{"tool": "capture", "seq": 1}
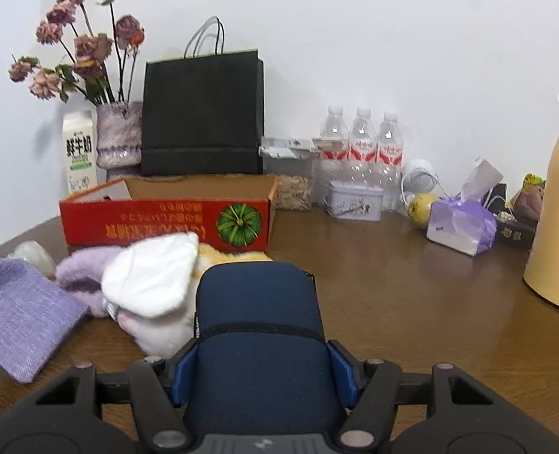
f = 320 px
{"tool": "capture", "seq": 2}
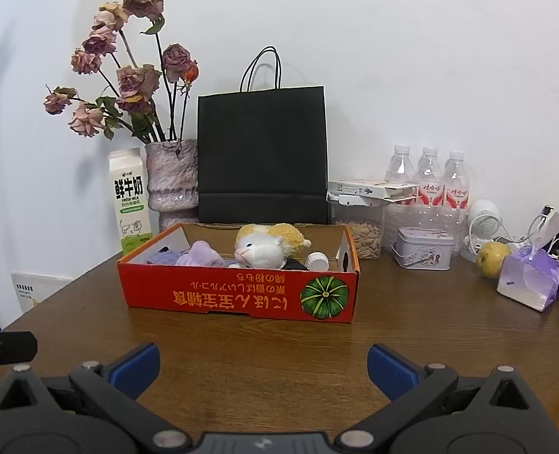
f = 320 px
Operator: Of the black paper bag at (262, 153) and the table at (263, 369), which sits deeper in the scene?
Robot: black paper bag
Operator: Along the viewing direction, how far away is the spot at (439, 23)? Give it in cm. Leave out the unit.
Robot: 53.9
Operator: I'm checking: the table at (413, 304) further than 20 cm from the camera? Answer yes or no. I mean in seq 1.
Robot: Yes.
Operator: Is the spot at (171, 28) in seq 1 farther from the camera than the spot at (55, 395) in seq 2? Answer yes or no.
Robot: Yes.
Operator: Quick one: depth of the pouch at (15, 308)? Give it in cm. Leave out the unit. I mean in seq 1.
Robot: 19.6
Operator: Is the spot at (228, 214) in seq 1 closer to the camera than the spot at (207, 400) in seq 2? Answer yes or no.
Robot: No.
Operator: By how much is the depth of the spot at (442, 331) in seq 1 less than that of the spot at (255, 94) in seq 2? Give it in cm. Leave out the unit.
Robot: 30.6
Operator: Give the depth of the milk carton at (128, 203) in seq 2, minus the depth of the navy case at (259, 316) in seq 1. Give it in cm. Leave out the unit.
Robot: 47.4
